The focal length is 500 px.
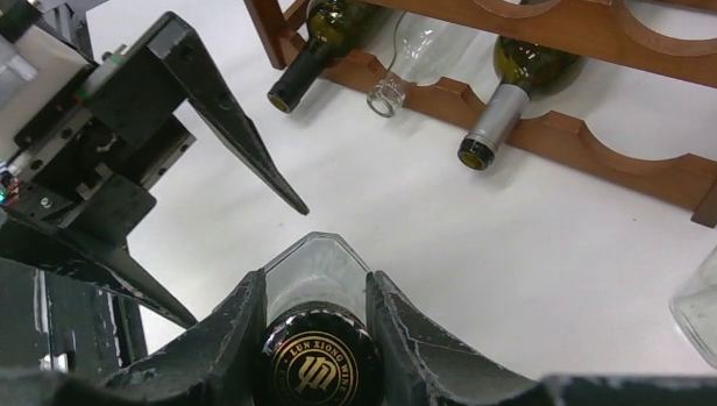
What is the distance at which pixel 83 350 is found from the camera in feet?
1.33

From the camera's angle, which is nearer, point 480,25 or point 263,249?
point 480,25

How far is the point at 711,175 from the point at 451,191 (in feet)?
0.58

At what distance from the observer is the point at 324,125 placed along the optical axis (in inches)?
19.51

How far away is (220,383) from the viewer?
0.222 feet

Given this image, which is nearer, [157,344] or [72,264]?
[72,264]

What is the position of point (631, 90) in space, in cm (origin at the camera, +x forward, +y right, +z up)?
(44.8, 23.2, 9.6)

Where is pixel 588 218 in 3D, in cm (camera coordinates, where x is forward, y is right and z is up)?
(39.1, 17.3, -1.2)

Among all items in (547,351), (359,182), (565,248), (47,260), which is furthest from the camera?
(359,182)

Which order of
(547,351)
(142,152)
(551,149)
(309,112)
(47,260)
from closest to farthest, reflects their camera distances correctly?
(47,260)
(142,152)
(547,351)
(551,149)
(309,112)

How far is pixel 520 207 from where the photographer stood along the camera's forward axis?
0.41 meters

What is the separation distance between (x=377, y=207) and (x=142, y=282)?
217mm

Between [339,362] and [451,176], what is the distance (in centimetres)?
34.5

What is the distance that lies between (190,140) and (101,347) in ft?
0.72

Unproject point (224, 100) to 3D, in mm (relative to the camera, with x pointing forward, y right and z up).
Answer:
(258, -70, 53)

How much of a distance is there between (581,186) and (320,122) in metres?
0.24

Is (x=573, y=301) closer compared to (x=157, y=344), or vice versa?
(x=573, y=301)

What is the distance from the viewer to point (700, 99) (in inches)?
16.93

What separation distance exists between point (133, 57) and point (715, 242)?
15.26 inches

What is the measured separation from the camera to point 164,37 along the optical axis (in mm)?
227

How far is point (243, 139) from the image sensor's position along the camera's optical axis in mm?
267

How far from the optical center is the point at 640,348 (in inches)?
13.13

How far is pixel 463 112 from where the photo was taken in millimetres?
440
